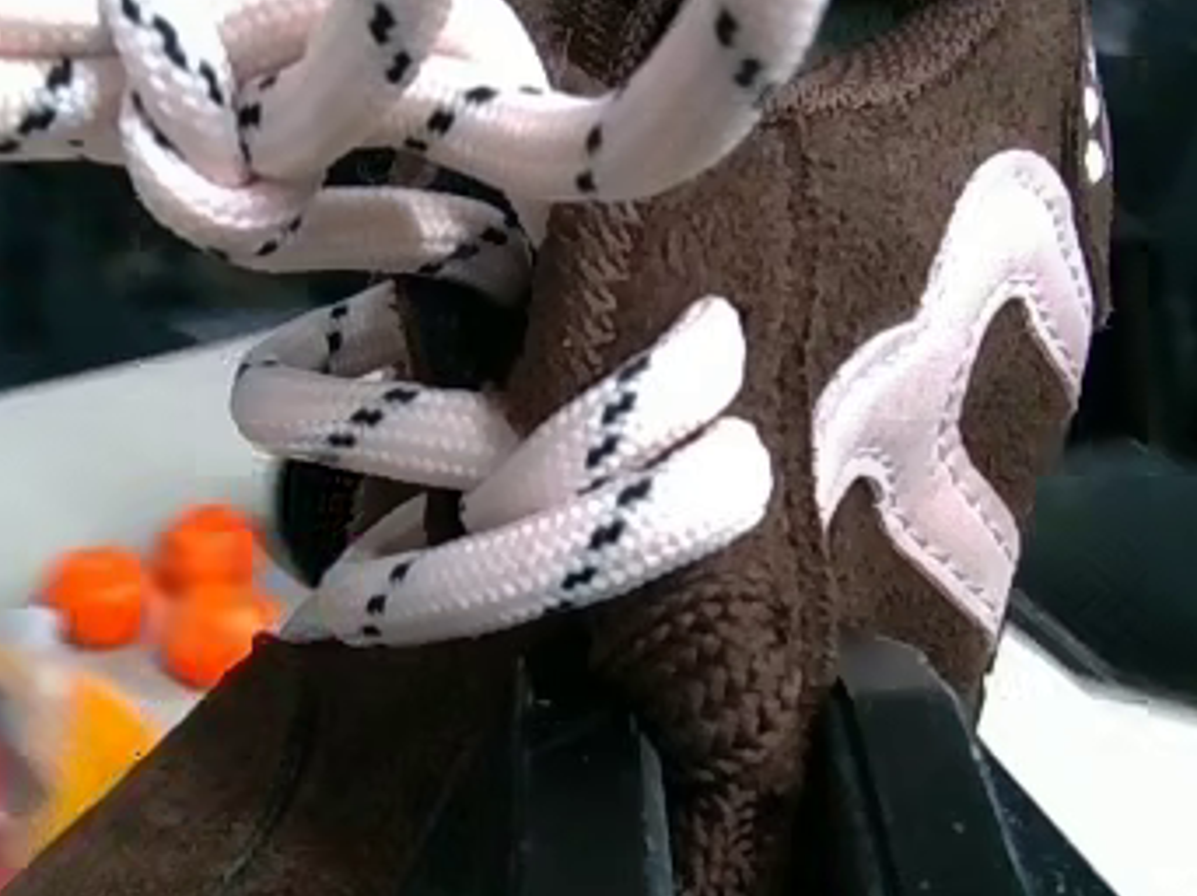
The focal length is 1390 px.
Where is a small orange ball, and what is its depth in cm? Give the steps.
Location: (103, 589)
Edges: (43, 596), (148, 596)
Apparent size = 148 - 43 = 105 px
True size ≈ 3.7 cm
Distance = focal length × true size / apparent size = 1390 × 3.7 / 105 = 49.0 cm
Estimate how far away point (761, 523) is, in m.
0.08
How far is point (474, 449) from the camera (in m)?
0.08
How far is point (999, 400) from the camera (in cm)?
11.6
